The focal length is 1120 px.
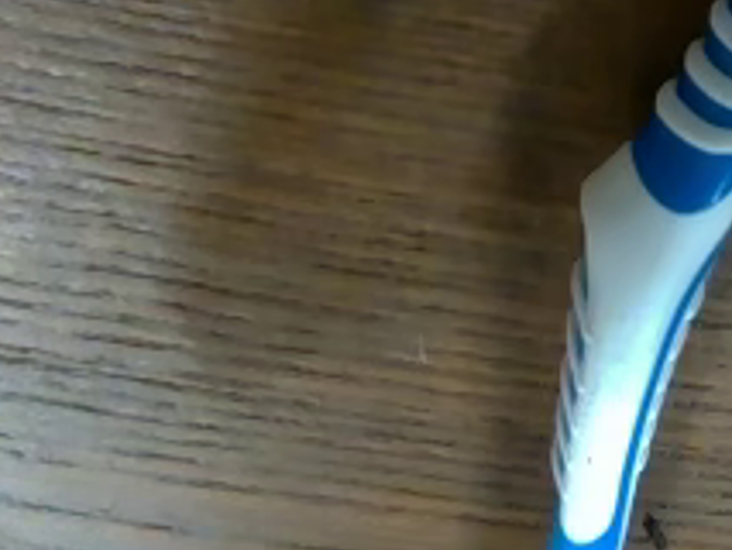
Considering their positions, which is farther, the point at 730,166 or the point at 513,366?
the point at 513,366

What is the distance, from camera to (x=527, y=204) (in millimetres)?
92

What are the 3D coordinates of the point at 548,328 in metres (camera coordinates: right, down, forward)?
(0.017, 0.005, 0.100)

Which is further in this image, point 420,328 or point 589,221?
point 420,328

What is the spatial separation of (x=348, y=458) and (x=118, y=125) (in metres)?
0.040

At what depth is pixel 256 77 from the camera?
0.090m

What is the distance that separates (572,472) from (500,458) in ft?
0.056

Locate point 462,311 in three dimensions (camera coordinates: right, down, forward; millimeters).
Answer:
(9, 3, 100)

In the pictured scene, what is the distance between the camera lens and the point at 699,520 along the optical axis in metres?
0.111

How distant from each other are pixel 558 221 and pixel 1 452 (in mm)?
63

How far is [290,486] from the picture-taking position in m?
0.117

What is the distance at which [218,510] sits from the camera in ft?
0.397

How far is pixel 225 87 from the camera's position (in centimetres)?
9.1

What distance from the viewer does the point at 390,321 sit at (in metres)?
0.102

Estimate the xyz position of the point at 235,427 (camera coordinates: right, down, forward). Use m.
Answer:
(-0.012, 0.015, 0.113)

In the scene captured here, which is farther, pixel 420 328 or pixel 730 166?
pixel 420 328

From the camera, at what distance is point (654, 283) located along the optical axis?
7.9cm

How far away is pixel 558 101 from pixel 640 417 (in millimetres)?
26

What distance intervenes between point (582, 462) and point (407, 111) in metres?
0.032

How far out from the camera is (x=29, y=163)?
0.322 feet

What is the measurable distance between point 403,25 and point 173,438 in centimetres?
5.1
